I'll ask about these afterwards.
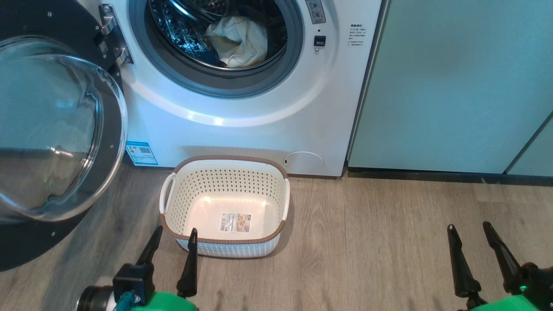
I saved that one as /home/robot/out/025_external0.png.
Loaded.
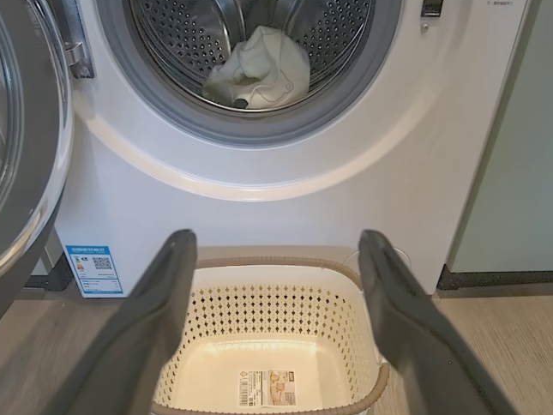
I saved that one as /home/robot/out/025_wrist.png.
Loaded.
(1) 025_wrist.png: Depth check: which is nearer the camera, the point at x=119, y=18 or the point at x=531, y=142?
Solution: The point at x=119, y=18 is in front.
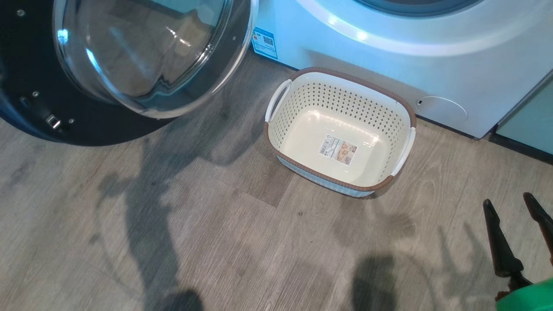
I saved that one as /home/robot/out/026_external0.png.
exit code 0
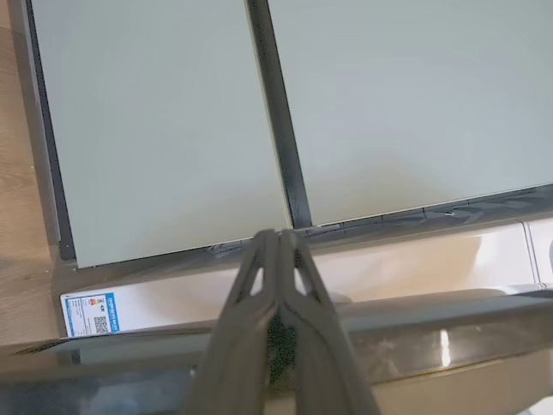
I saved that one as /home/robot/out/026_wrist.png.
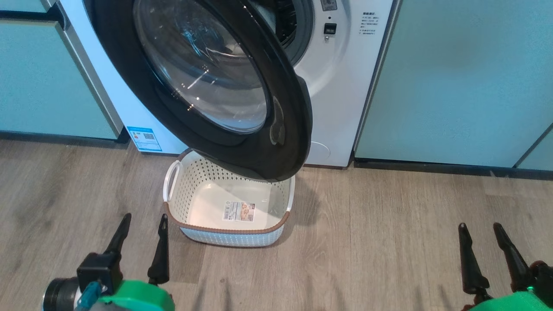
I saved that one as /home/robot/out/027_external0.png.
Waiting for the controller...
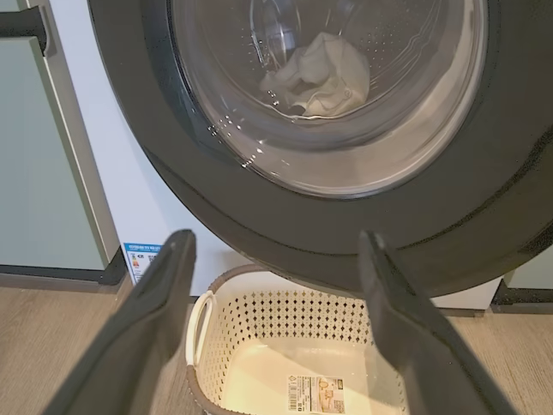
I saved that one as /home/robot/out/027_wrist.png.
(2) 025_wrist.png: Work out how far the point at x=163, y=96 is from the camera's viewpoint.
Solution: The point at x=163, y=96 sits about 20.4in away.
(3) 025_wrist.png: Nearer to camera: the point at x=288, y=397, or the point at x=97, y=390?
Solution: It looks like the point at x=97, y=390 is nearer.
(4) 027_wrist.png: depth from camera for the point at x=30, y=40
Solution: Looks like 19.2in.
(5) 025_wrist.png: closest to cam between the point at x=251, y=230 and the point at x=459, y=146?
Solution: The point at x=459, y=146 is closer to the camera.
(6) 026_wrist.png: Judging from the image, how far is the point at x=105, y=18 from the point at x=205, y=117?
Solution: Around 8.8in.
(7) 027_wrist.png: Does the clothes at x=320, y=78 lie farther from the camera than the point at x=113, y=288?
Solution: no
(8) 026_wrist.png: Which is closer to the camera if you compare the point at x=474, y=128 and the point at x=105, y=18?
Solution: The point at x=474, y=128, I think.
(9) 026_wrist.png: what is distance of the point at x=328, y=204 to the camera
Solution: I'd estimate 20.1in.
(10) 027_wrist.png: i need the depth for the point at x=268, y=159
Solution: The depth is 20.8in.
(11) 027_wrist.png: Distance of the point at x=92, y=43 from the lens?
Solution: The point at x=92, y=43 sits about 19.1in away.
